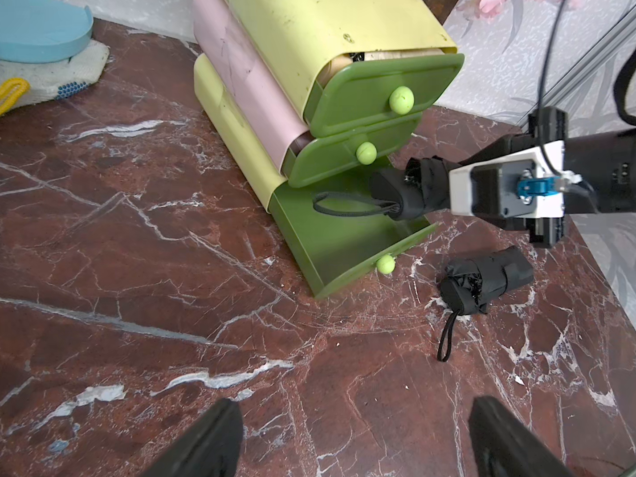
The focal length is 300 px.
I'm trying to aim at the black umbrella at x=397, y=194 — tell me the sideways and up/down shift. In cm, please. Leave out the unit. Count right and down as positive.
[+3.8, -0.2]
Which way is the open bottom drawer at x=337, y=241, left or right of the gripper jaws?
left
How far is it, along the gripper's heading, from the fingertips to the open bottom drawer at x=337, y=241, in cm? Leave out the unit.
29.9
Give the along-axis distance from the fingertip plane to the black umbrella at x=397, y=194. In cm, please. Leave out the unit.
19.7
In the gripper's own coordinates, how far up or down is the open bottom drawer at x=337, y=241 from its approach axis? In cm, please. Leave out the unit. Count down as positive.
+9.3
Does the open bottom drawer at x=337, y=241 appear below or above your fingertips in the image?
above
